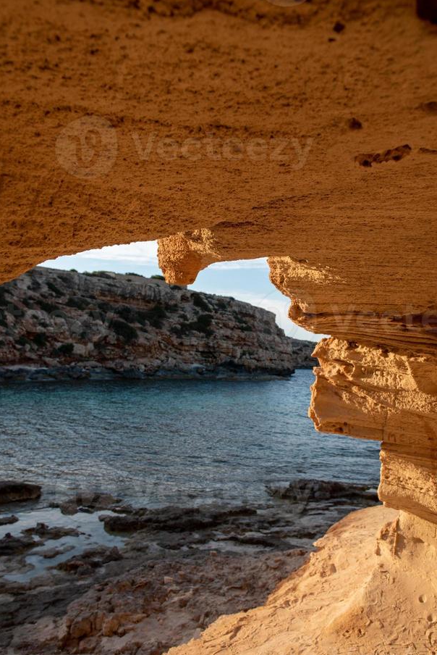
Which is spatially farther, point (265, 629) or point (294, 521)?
point (294, 521)

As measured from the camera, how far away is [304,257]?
184 inches

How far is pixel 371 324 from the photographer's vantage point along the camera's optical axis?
5904mm

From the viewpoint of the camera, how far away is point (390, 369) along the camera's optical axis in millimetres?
6332

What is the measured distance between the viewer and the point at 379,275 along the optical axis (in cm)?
494

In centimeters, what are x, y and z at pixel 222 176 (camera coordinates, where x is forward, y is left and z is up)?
(250, -2, 79)

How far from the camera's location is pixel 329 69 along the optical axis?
160 centimetres

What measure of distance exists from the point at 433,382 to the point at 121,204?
479cm

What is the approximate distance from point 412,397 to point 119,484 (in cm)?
1272

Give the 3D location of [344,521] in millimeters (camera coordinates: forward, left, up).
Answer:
(12654, -3330, -5135)

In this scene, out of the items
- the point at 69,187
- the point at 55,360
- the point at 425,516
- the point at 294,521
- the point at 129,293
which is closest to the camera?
the point at 69,187

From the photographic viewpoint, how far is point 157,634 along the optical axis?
288 inches

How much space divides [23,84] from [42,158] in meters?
0.51

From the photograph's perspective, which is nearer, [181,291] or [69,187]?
[69,187]

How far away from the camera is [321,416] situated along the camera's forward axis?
712 centimetres

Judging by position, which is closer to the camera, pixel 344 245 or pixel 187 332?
pixel 344 245

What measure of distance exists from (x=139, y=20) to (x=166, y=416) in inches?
1187

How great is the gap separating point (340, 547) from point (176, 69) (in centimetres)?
1057

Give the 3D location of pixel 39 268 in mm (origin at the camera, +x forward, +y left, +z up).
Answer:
(49671, 18506, 6089)

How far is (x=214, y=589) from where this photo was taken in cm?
892

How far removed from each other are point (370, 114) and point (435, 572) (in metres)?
6.09

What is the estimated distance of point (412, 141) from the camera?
2.09 meters

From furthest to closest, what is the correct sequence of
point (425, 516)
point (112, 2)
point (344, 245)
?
point (425, 516)
point (344, 245)
point (112, 2)
